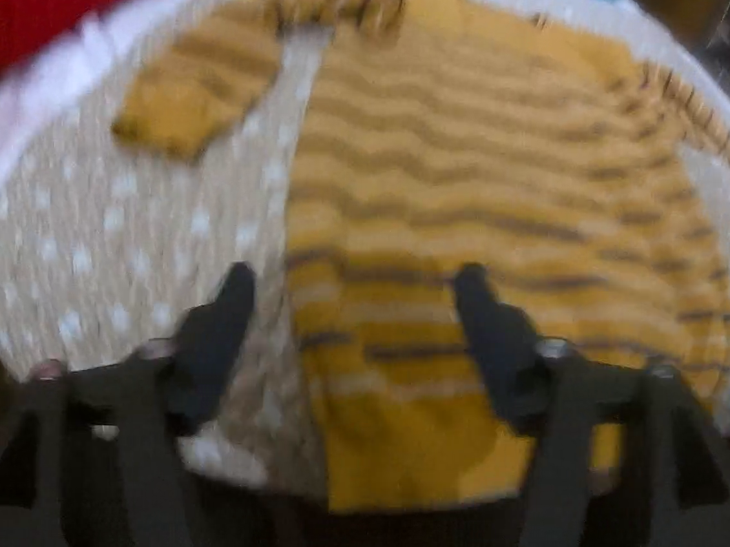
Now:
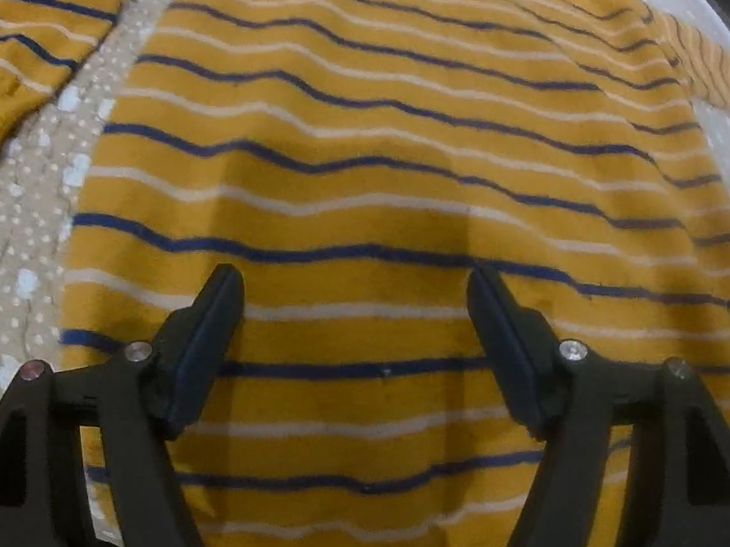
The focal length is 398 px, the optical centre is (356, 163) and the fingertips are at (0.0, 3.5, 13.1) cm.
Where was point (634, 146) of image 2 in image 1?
[637, 189]
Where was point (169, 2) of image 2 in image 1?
[312, 72]
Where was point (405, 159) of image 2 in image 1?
[485, 187]
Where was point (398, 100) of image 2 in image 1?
[478, 148]
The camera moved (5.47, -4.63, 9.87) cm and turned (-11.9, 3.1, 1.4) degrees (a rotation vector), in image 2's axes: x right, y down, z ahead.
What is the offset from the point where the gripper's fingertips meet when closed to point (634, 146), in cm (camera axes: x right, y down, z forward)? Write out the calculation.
Same point in image 1: (637, 189)
Lens distortion: too large to triangulate
Depth by eye ≈ 18.2 cm
Right of the camera ≈ 15.4 cm
Down from the camera ≈ -0.9 cm
Offset = (right, down, depth) - fingertips = (15.4, -0.9, 18.2) - (0.0, 3.5, 13.1) = (15.4, -4.4, 5.1) cm
Between the fingers? no
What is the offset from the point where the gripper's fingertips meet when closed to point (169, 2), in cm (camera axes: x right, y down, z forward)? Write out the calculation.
Same point in image 1: (312, 72)
Lens distortion: too large to triangulate
Depth by eye ≈ 20.7 cm
Right of the camera ≈ -11.3 cm
Down from the camera ≈ -9.7 cm
Offset = (right, down, depth) - fingertips = (-11.3, -9.7, 20.7) - (0.0, 3.5, 13.1) = (-11.3, -13.2, 7.6) cm
Between the fingers? no
